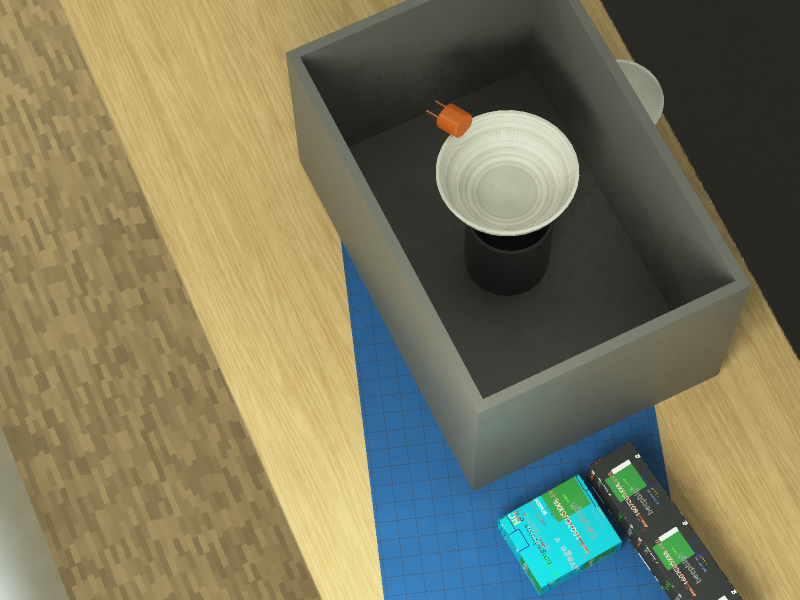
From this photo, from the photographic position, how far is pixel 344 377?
200.1cm

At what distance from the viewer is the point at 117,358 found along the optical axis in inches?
116.45

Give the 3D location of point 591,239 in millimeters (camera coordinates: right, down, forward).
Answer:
(186, -59, 2048)

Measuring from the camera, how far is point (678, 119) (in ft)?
9.606

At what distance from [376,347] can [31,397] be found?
3.449ft

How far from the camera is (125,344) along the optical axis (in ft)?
9.730

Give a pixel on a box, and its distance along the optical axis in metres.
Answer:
(559, 534), 1.908 metres

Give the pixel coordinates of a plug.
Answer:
[452,119]

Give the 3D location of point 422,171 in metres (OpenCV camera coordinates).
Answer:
(0.022, -0.127, 2.078)

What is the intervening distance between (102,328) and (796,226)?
38.71 inches

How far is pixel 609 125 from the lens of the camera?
76.64 inches

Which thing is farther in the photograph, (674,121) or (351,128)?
(674,121)

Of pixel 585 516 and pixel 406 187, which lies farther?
pixel 406 187

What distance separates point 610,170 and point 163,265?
1.141 metres

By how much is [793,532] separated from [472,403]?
14.73 inches

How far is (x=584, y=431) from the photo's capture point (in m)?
1.954

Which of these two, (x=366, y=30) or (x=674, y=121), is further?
(x=674, y=121)

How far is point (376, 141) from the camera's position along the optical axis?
2.091 meters

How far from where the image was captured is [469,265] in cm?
201.5
